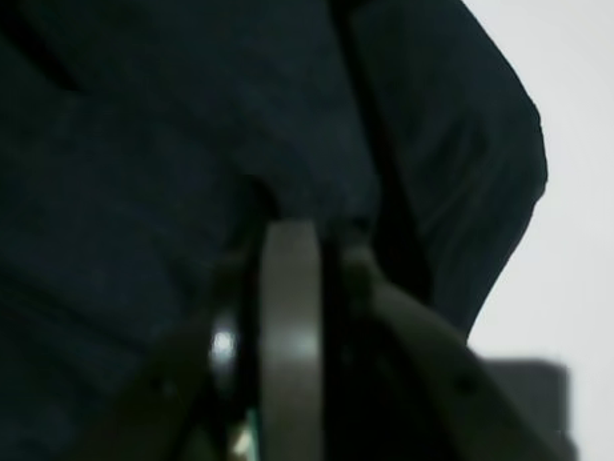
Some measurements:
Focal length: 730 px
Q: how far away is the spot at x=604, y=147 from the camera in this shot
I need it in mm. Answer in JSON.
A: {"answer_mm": 266}
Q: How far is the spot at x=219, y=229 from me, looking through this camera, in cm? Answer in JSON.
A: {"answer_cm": 24.0}
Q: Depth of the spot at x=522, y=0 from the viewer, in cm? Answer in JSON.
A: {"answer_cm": 26.5}
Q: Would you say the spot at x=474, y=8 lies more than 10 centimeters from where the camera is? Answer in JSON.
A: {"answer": true}
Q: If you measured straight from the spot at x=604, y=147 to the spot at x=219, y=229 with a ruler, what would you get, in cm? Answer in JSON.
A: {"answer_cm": 14.1}
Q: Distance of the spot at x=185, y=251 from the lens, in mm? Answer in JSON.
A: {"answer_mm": 239}
